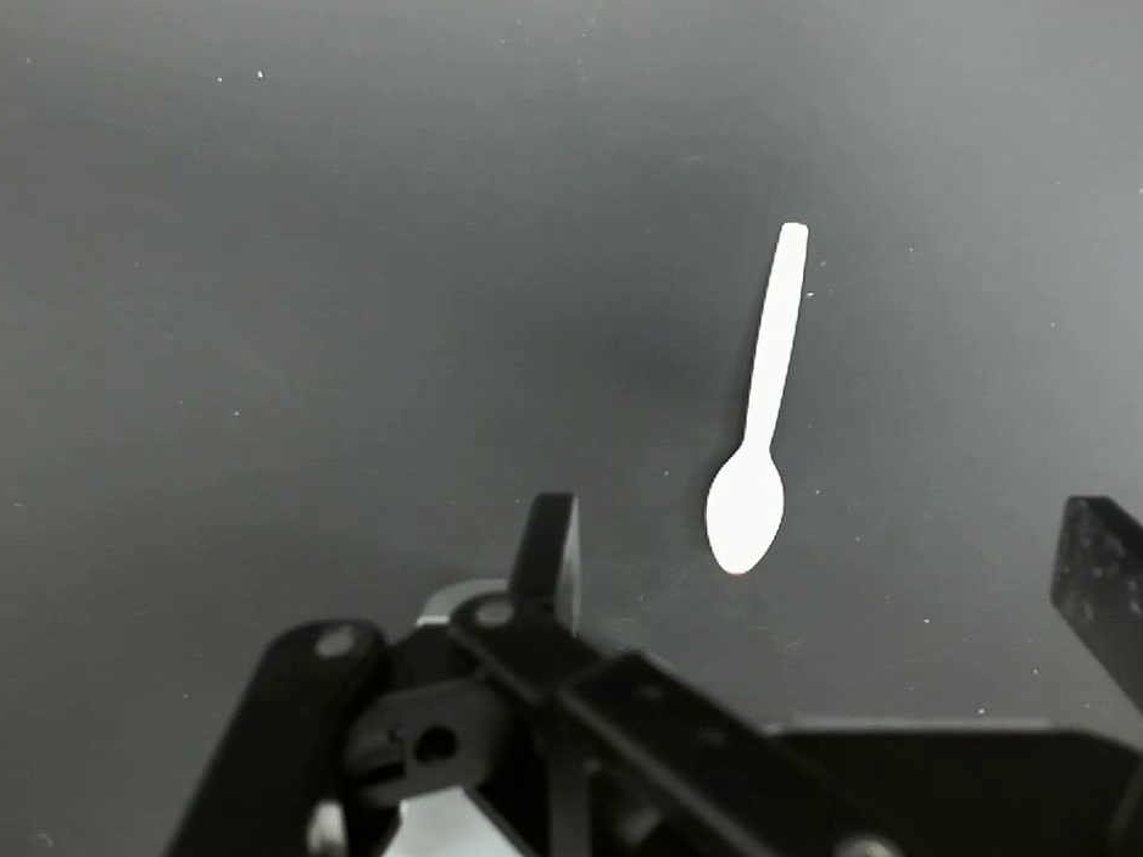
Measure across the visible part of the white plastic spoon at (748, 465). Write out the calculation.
Actual size ≈ 13.3 cm
Edges: (737, 575), (767, 276)
Apparent size = √((767 - 737)² + (575 - 276)²) = 301 px
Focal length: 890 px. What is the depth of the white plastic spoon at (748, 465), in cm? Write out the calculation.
Depth = focal length · actual size / apparent size = 890 · 13.3 / 301 = 39.3 cm
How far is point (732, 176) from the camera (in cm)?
34.5
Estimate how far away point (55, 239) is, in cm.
35.6
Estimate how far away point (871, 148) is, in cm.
34.2
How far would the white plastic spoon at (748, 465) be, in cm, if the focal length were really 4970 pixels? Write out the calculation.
Depth = focal length · actual size / apparent size = 4970 · 13.3 / 301 = 219.6 cm
